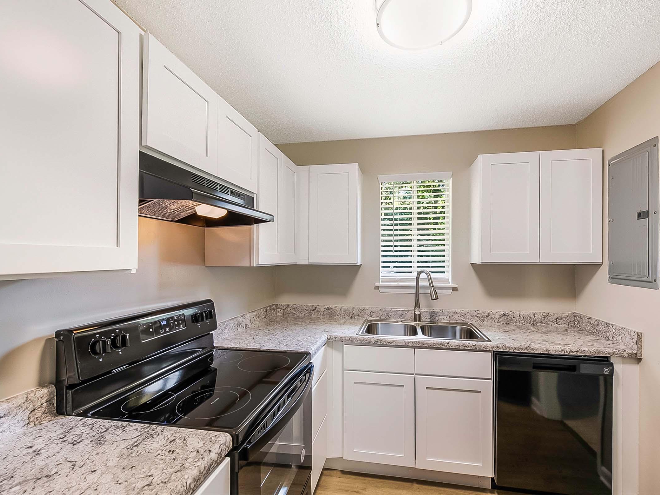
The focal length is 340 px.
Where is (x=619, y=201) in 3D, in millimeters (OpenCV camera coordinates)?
(1728, -275, 1994)

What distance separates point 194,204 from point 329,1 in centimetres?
96

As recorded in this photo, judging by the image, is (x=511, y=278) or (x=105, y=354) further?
(x=511, y=278)

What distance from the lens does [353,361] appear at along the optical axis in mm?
2123

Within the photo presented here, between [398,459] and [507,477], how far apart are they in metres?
0.61

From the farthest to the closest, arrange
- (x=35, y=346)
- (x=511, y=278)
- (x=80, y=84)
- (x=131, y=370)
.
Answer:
(x=511, y=278)
(x=131, y=370)
(x=35, y=346)
(x=80, y=84)

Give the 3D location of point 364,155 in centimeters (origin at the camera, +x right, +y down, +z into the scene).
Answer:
(29, -77, 282)

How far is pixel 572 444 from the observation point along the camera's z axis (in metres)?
1.85

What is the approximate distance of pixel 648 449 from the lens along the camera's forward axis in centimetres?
174

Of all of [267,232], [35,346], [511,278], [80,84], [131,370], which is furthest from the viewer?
[511,278]

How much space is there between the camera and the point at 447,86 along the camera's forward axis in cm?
190

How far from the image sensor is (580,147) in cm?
242

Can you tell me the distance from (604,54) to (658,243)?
37.9 inches

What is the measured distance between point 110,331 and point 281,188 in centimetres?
137

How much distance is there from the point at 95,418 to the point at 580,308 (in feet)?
9.40

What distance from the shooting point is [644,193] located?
1.77m

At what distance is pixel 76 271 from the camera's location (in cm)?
84

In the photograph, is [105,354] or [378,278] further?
[378,278]

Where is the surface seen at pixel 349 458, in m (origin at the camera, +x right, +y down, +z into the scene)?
(0.12, 1.33, 2.13)

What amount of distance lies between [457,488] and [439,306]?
3.84 feet

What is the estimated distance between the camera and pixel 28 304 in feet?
3.44

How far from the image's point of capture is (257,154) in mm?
1917

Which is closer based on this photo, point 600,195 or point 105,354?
point 105,354
